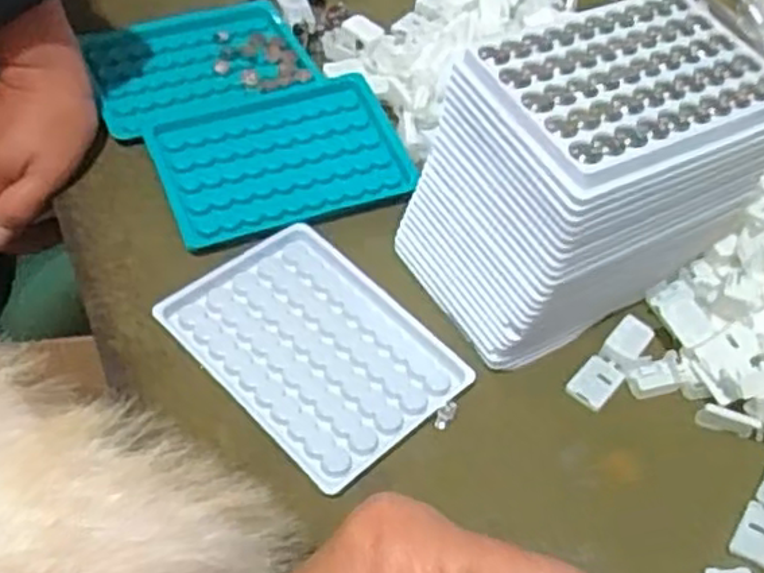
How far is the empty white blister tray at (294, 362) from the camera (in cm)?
41.7
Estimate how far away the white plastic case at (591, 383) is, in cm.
42.2
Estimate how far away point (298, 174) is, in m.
0.481
